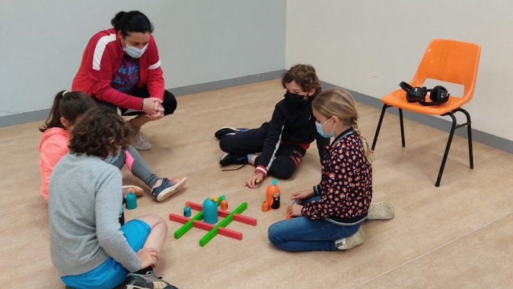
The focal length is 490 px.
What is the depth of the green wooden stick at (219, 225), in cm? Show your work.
Edge pixels: (199, 245), (247, 202)
Physical span ≈ 30.5 cm
Span in the image = √((247 − 199)² + (245 − 202)²) = 64 px
Depth = focal length × physical span ÷ span in the image = 490 × 30.5 ÷ 64 = 233.5 cm
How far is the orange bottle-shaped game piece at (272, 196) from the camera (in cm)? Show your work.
Edge pixels: (273, 179), (272, 209)
Physical span ≈ 15.2 cm
Span in the image = √((273 − 272)² + (209 − 179)²) = 30 px
Depth = focal length × physical span ÷ span in the image = 490 × 15.2 ÷ 30 = 248.3 cm
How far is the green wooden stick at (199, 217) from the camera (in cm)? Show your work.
Edge pixels: (175, 238), (222, 195)
Physical span ≈ 30.2 cm
Span in the image = √((222 − 175)² + (238 − 195)²) = 64 px
Depth = focal length × physical span ÷ span in the image = 490 × 30.2 ÷ 64 = 231.2 cm
